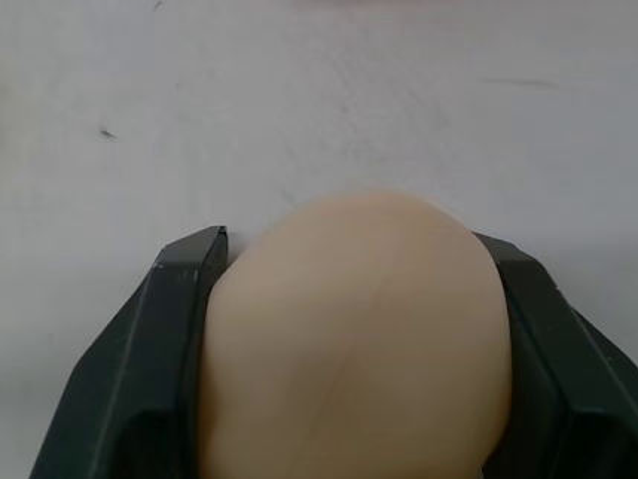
> What's the distance to point (89,272) from the camera position?
9.7 cm
> How far is point (531,110) from where the picture was taken?
10.9 cm
> Which of these two is further from the camera: point (319,92), point (542,350)?
Point (319,92)
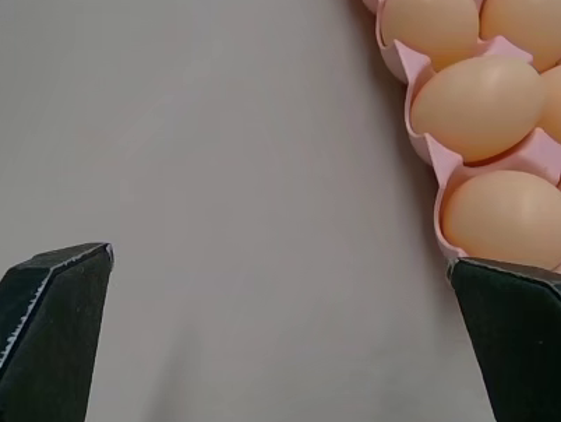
> What's the distance to point (0,323) from the camera position?
6.2 cm
> How far is point (532,319) from where the picture was taken?
7.9 cm
> Which of these two is further from the camera: point (90,214), point (490,53)?
Point (490,53)
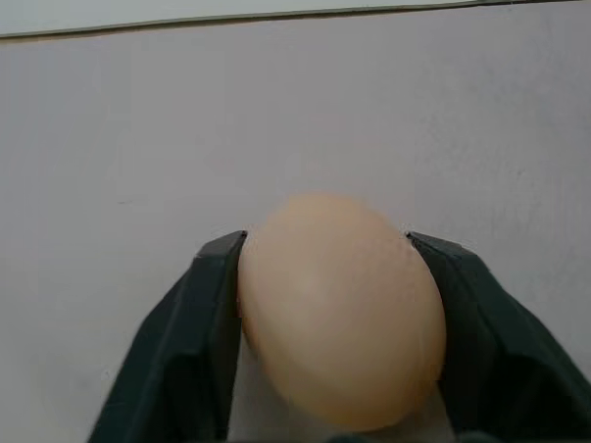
> What's the distance to point (492,221) from the camera position?
10.8 cm
> How far is point (362,279) from where the picture was taken?
6.9 cm
> Which of these two is further from the camera: point (382,224), point (494,153)?
Point (494,153)
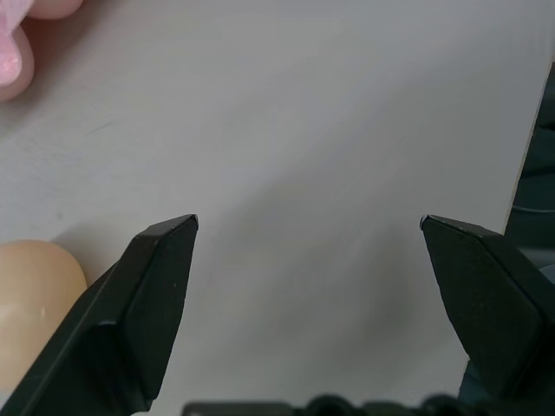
> What's the distance to point (146,126) from the camera position?
14.7 cm
> How far is point (62,171) from where the picture was taken?
14.4 cm
> Which of these two is further from the camera: point (323,189), point (155,248)?
Point (323,189)
